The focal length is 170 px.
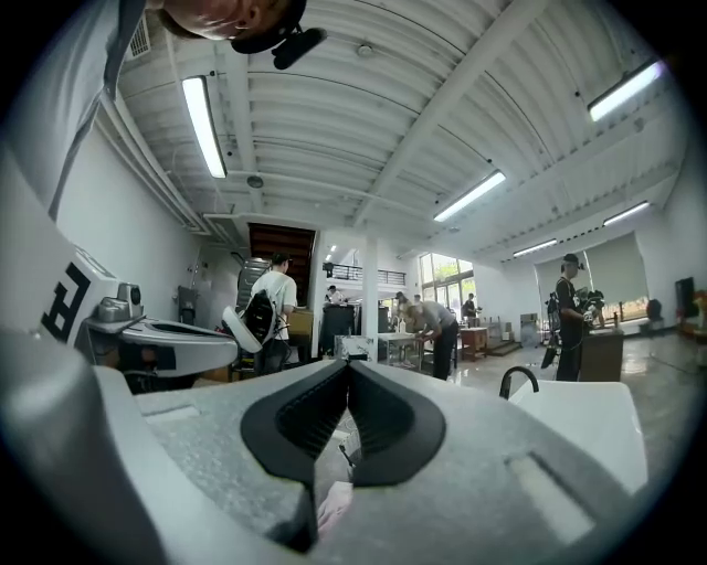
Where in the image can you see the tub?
(580, 425)

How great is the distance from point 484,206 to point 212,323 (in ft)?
21.468

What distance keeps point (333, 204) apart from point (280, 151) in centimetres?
119.9

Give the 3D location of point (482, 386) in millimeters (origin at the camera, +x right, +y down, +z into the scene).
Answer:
(1961, 1606, 1830)

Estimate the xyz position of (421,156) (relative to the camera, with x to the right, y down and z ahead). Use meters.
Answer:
(0.843, -1.439, 1.617)

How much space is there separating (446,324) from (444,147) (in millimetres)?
2228

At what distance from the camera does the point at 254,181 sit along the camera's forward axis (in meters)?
1.600

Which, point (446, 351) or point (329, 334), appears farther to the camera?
point (329, 334)

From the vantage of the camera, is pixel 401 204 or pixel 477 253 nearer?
pixel 401 204

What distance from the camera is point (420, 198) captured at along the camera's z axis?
235.5 centimetres

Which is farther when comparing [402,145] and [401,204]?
[401,204]

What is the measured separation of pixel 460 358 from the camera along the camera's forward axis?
11.272 feet

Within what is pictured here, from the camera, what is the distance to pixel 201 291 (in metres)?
3.244

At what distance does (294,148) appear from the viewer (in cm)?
157.8

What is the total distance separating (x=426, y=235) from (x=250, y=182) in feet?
11.355

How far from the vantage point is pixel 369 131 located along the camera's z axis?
1394mm

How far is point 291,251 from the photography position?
340.1 centimetres

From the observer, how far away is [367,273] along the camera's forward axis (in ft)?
9.656
